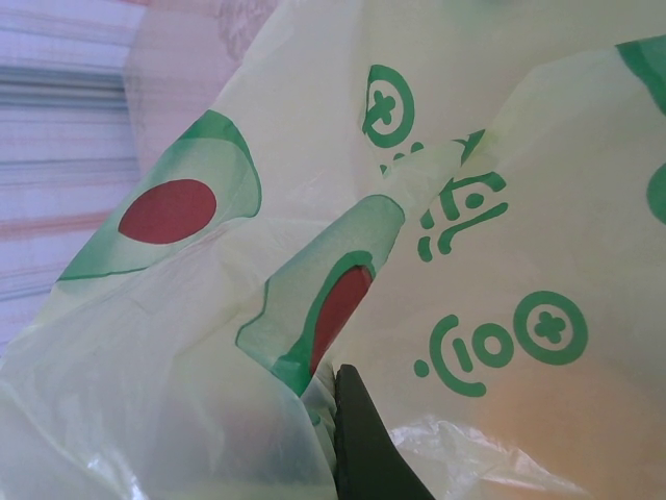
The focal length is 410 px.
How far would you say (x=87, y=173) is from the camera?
0.770 metres

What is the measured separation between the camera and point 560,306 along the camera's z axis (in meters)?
0.202

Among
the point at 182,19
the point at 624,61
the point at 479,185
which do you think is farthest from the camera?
the point at 182,19

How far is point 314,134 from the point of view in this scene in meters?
0.271

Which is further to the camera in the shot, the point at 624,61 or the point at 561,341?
the point at 561,341

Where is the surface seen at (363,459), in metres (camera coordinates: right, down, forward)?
(0.006, 0.038, 0.073)

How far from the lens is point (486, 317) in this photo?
0.759ft

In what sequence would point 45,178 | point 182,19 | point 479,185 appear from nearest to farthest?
point 479,185 < point 182,19 < point 45,178

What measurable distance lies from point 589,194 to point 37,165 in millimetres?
849

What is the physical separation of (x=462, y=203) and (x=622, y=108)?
8.1cm

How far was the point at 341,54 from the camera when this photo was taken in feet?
0.855

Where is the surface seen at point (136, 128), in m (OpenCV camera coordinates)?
(-0.356, -0.218, 0.748)

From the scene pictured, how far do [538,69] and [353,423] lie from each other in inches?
7.23

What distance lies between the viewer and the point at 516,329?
0.220m

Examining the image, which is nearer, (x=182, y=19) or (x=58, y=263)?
(x=182, y=19)

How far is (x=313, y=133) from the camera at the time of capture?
27.1 cm

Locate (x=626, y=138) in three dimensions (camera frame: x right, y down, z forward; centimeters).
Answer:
(12.2, -4.5, 16.7)

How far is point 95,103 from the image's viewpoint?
78.0 cm

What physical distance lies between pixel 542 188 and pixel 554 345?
8.0 cm

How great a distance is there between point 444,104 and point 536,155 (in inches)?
2.35

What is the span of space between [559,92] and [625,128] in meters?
0.032

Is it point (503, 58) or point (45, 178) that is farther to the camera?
point (45, 178)

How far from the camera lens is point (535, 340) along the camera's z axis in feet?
0.701
